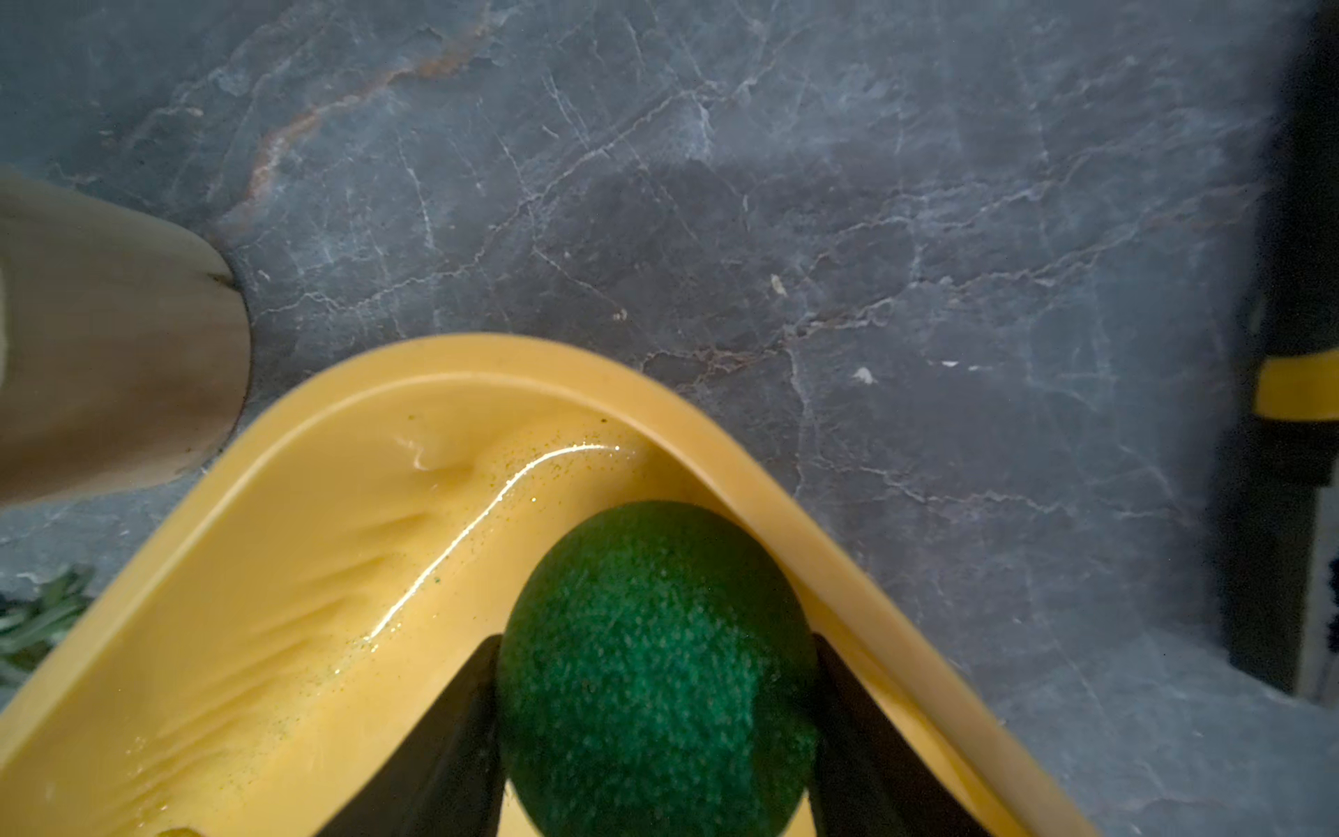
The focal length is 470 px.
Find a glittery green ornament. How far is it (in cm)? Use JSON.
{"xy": [657, 674], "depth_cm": 6.5}
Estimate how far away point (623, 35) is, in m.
0.125
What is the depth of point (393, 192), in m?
0.133
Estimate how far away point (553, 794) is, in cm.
6.3
